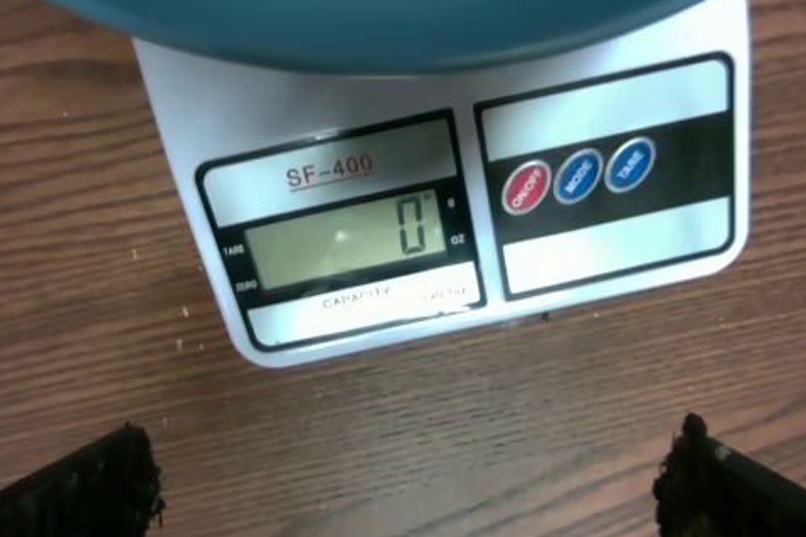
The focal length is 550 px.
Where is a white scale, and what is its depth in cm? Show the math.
Location: (416, 206)
Edge pixels: (184, 206), (748, 152)
Span in the image = √((748 − 184)² + (206 − 152)²) = 567 px
True span ≈ 15.3 cm
Distance = focal length × true span ÷ span in the image = 550 × 15.3 ÷ 567 = 14.8 cm
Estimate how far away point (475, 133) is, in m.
0.14
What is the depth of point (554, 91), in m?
0.14
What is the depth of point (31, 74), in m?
0.15
